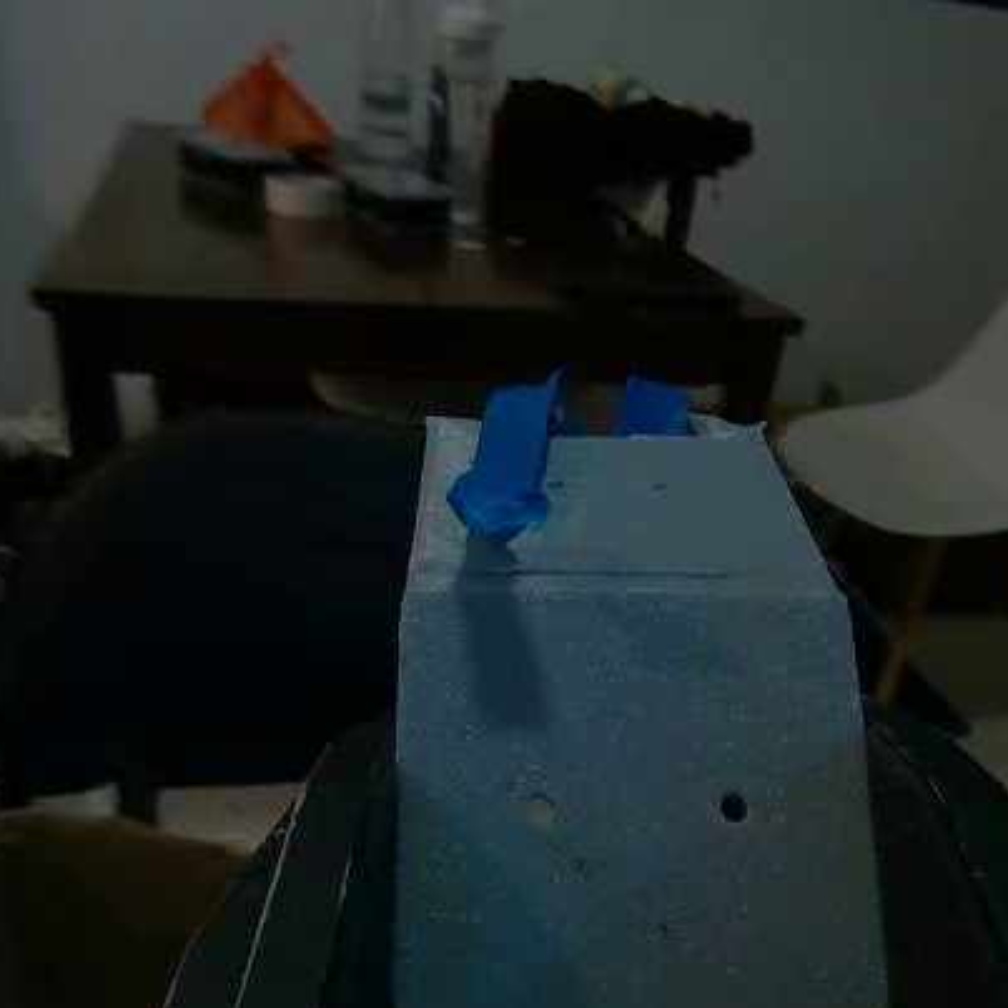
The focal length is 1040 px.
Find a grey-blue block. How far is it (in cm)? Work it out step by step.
Location: (638, 853)
Endpoints: (397, 747), (861, 747)
Apparent size = 861 - 397 = 464 px
True size: about 4.2 cm
Distance from the camera = focal length * true size / apparent size = 1040 * 4.2 / 464 = 9.4 cm
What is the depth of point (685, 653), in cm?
9.4
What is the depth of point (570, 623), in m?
0.09
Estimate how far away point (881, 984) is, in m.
0.09
